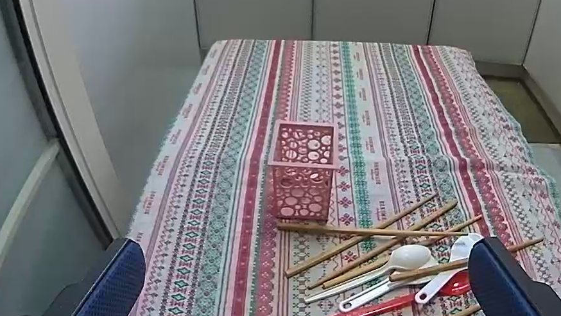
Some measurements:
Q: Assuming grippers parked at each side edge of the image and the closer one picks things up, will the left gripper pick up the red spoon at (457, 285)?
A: no
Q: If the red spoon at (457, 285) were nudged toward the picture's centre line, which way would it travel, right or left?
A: left
